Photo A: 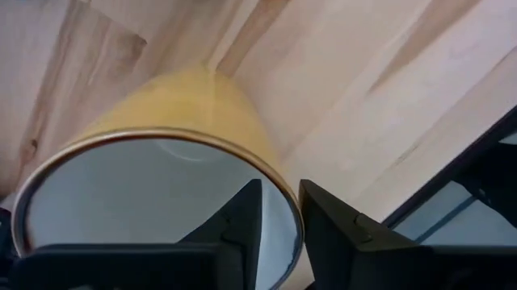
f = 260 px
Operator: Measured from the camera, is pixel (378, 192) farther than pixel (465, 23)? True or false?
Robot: True
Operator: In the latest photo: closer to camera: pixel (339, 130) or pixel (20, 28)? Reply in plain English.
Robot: Closer: pixel (20, 28)
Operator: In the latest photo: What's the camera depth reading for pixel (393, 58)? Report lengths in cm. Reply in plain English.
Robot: Somewhere near 20.8 cm.
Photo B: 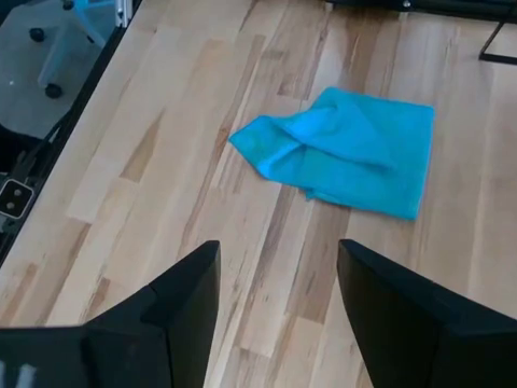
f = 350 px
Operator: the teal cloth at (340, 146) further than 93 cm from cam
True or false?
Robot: False
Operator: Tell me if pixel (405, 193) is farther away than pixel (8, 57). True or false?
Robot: False
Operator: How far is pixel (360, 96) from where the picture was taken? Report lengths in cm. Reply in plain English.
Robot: 44.9 cm from the camera.
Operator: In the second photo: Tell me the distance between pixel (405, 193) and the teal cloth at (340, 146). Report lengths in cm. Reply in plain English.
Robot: About 9.1 cm.
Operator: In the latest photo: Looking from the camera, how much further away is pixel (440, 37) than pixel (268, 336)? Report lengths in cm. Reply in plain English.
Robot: Close to 10.9 cm.
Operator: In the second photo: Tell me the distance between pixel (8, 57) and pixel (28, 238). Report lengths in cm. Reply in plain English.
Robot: The distance is about 170.3 cm.
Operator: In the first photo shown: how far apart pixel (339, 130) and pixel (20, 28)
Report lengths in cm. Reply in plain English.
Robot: Estimated: 23.8 cm.
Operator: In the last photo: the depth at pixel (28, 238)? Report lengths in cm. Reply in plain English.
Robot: 44.6 cm, roughly.
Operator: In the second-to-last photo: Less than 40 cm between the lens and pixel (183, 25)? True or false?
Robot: True
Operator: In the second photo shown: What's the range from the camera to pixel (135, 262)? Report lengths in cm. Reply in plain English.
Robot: Close to 42.0 cm.
